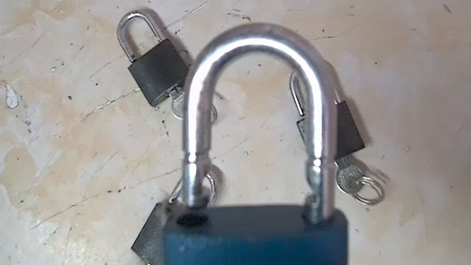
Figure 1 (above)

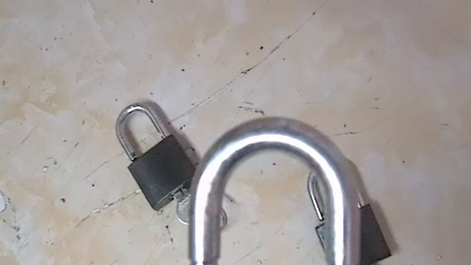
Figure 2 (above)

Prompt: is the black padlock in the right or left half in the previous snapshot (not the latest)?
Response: Left.

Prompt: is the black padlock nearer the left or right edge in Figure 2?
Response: Left.

